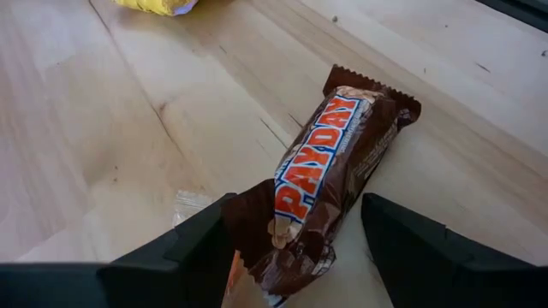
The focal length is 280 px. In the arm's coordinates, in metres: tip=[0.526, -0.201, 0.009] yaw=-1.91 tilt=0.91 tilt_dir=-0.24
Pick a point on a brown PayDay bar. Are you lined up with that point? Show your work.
Brown PayDay bar: at (282, 217)
Going straight down, the gripper lands at: (302, 204)
Offset right in the image: about -0.005 m
Offset up in the image: about -0.011 m
Image right, in the arm's axes = (cos(yaw), sin(yaw)) = (cos(-1.91), sin(-1.91)) = (-0.333, -0.943)
Image up, in the arm's axes = (-sin(yaw), cos(yaw)) = (0.943, -0.333)
Move = offset right * image right + offset up * image up = -0.005 * (-0.333, -0.943) + (-0.011) * (0.943, -0.333) = (-0.009, 0.008) m
Goal = tip + move = (0.526, -0.201) + (-0.009, 0.008) = (0.517, -0.193) m
Length of the move = sqrt((-0.009)^2 + 0.008^2) = 0.012 m
Lined up (within 0.02 m)? 0.012 < 0.02, so yes
